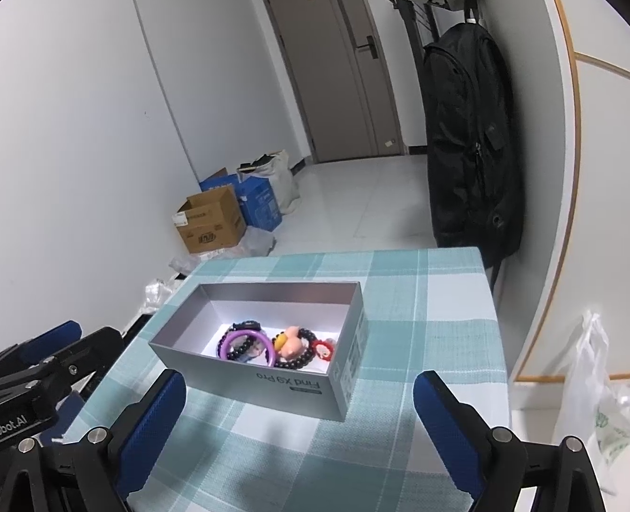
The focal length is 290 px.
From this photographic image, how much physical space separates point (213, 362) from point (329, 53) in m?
2.559

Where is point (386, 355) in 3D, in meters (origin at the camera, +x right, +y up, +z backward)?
(0.064, -0.086, -0.240)

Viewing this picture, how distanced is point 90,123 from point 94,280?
62.7 centimetres

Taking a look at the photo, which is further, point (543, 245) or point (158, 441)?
point (543, 245)

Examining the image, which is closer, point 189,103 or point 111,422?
point 111,422

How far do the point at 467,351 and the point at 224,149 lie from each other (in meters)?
1.709

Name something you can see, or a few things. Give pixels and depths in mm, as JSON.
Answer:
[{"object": "grey box", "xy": [265, 382], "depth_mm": 191}]

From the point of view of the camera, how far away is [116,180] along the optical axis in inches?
37.58

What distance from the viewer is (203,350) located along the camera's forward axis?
0.299 meters

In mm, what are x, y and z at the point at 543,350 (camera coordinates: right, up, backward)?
(409, -151, -377)

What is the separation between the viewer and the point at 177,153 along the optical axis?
1.263 metres

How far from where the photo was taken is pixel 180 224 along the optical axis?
3.876ft

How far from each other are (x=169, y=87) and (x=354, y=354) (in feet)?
5.062

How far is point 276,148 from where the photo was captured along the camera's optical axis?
2196 mm

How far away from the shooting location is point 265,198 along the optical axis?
1.494 m

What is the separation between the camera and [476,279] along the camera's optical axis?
0.948 ft

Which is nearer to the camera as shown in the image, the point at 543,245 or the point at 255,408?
the point at 255,408

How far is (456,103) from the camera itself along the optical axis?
346mm
